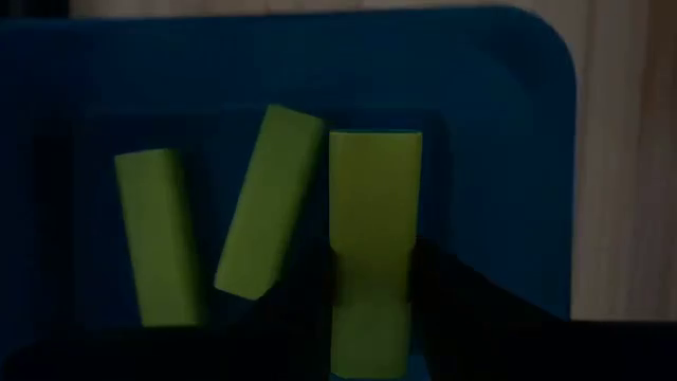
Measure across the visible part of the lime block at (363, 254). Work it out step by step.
True size: about 2.1 cm
Edges: (335, 254), (410, 254)
Size in the image = 410 - 335 = 75 px
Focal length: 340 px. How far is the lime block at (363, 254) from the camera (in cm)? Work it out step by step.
Depth = focal length * true size / size in the image = 340 * 2.1 / 75 = 9.5 cm
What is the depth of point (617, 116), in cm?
13.2
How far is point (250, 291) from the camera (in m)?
0.12
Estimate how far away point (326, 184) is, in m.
0.13
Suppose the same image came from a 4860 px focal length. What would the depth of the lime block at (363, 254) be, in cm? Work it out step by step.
Depth = focal length * true size / size in the image = 4860 * 2.1 / 75 = 136.1 cm
